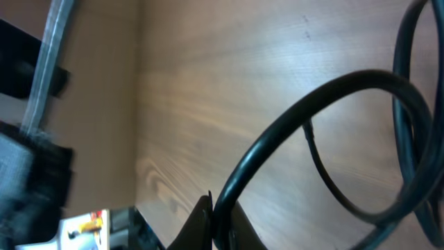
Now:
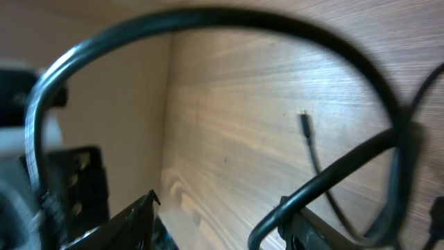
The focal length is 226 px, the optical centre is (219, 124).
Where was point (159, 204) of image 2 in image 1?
[135, 195]
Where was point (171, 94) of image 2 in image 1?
[140, 81]
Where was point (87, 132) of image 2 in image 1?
[49, 125]
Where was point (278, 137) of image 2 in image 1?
[249, 118]
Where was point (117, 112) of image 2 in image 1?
[82, 103]
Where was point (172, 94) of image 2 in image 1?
[141, 81]
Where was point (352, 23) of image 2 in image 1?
out of view
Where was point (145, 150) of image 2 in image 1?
[116, 141]
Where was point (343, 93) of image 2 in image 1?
[309, 69]
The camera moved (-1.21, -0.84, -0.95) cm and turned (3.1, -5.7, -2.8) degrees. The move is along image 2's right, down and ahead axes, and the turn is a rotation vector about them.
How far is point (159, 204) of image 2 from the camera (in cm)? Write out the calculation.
Same point in image 1: (135, 195)
Lens distortion: small
With the camera's turn undone = (135, 195) rotated by (-3.1, 5.7, 2.8) degrees = (155, 203)
Parallax in x = 155 - 159 = -4 px, too small to triangulate
Depth by eye ≈ 88.2 cm
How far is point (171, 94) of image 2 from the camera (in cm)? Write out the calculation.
Same point in image 1: (140, 81)
Lens distortion: small
With the camera's turn undone = (140, 81) rotated by (-3.1, 5.7, 2.8) degrees = (167, 91)
Parallax in x = 167 - 171 = -4 px, too small to triangulate
Depth by eye ≈ 78.0 cm
